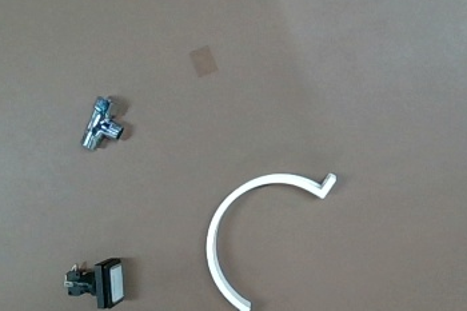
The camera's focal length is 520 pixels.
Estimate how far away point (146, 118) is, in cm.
57.7
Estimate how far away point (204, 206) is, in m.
0.582
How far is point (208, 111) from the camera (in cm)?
57.4
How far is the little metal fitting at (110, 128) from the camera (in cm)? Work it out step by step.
Physical size ~ 3.7 cm
Endpoints: (90, 121), (122, 132)
Size in pixels = sqrt((122 - 90)**2 + (132 - 121)**2) = 34 px
Distance from the camera = focal length * physical size / size in pixels = 520 * 3.7 / 34 = 56.6 cm
